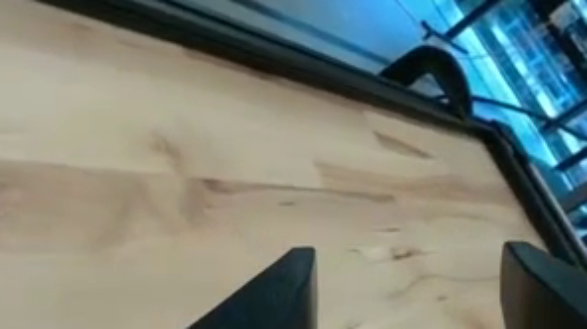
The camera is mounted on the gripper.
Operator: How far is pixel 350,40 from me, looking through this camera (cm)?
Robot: 324.5 cm
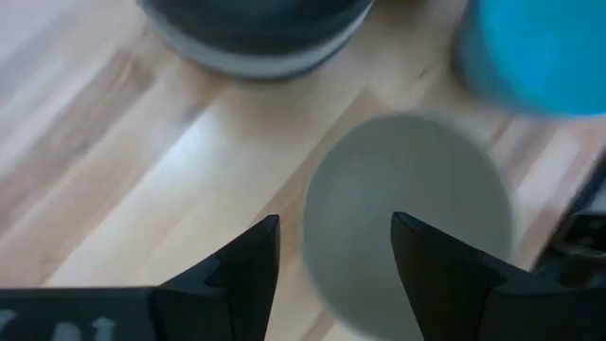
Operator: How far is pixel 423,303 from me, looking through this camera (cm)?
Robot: 8.3 cm
